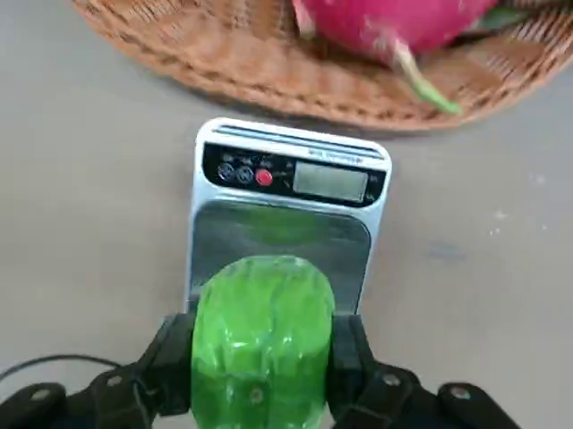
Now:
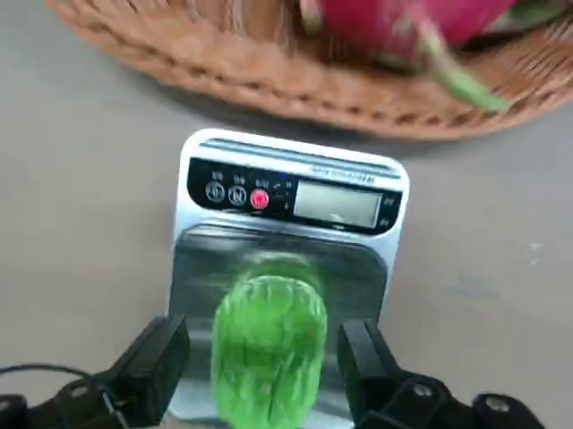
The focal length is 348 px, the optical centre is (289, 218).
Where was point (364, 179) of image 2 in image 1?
[353, 160]
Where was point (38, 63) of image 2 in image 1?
[67, 57]
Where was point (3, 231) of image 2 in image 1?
[45, 206]
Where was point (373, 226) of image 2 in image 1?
[361, 200]
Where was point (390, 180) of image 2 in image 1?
[376, 161]
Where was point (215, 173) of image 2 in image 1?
[225, 156]
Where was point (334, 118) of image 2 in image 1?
[326, 114]
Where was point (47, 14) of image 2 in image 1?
[72, 13]
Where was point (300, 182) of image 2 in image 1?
[298, 163]
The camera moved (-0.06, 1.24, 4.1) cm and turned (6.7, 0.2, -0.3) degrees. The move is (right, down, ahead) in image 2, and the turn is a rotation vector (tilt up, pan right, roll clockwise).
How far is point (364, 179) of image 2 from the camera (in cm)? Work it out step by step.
In image 1: (353, 160)
Lens distortion: small
Corrected for the turn = (353, 160) rotated by (-6.7, -0.2, 0.3) degrees = (351, 202)
Parallax in y = 202 - 179 = 23 px
Pixels from centre = 202 - 218 = -16 px
Depth = (focal length · move down - pixels from centre · move ahead) / parallax = (348 · 1.24 - (-16) · 4.1) / 23 = (431.52 - (-65.6)) / 23 = 497.12 / 23 = 21.6 cm
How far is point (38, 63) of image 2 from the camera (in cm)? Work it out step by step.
In image 1: (67, 57)
Lens distortion: small
Corrected for the turn = (67, 57) rotated by (-6.7, -0.2, 0.3) degrees = (76, 103)
Parallax in y = 103 - 63 = 40 px
Pixels from centre = 103 - 218 = -115 px
Depth = (focal length · move down - pixels from centre · move ahead) / parallax = (348 · 1.24 - (-115) · 4.1) / 40 = (431.52 - (-471.5)) / 40 = 903.02 / 40 = 22.6 cm
